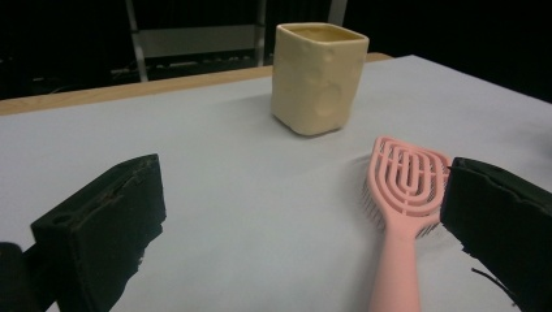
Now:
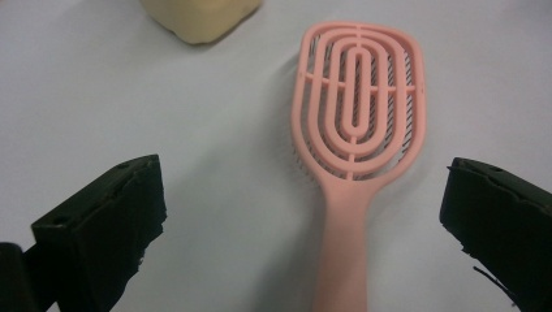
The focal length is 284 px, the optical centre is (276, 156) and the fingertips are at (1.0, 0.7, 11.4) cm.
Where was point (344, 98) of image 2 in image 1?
[401, 172]
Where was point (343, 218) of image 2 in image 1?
[399, 233]
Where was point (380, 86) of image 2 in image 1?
[425, 171]
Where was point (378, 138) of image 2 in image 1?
[423, 196]
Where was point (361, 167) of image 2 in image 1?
[412, 208]
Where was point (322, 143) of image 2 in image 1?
[387, 190]
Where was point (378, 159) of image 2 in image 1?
[423, 207]
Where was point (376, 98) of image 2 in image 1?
[423, 176]
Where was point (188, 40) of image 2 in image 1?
[296, 131]
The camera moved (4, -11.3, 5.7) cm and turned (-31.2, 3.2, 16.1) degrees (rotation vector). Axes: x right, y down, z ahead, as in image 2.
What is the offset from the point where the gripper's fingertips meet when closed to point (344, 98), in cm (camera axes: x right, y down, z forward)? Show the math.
Match in image 1: (401, 172)
Lens distortion: small
Corrected for the turn = (401, 172) rotated by (31.2, -3.2, -16.1) degrees = (377, -32)
Disparity in y = -32 - 98 = -130 px
Pixels from centre = -32 - 156 = -188 px
Depth = (focal length * move down - pixels from centre * move ahead) / disparity = (284 * (-11.3) - (-188) * 5.7) / (-130) = (-3209.2 - (-1071.6)) / (-130) = -2137.6 / (-130) = 16.4 cm
Right of the camera = (x - centre x) * depth / focal length = (344 - 276) * 16.4 / 284 = 3.9 cm
Down from the camera = (y - centre y) * depth / focal length = (98 - 156) * 16.4 / 284 = -3.3 cm
From the fingertips = (right, down, depth) - fingertips = (3.9, -3.3, 16.4) - (1.0, 0.7, 11.4) = (2.9, -4.0, 5.0) cm
Between the fingers? no
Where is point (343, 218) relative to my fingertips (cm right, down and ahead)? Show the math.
Match in image 1: (399, 233)
Lens distortion: small
Corrected for the turn = (399, 233) rotated by (31.2, -3.2, -16.1) degrees = (379, 40)
Disparity in y = 40 - 218 = -178 px
Pixels from centre = 40 - 156 = -116 px
Depth = (focal length * move down - pixels from centre * move ahead) / disparity = (284 * (-11.3) - (-116) * 5.7) / (-178) = (-3209.2 - (-661.2)) / (-178) = -2548 / (-178) = 14.3 cm
Right of the camera = (x - centre x) * depth / focal length = (343 - 276) * 14.3 / 284 = 3.4 cm
Down from the camera = (y - centre y) * depth / focal length = (218 - 156) * 14.3 / 284 = 3.1 cm
From the fingertips = (right, down, depth) - fingertips = (3.4, 3.1, 14.3) - (1.0, 0.7, 11.4) = (2.4, 2.4, 2.9) cm
Between the fingers? no
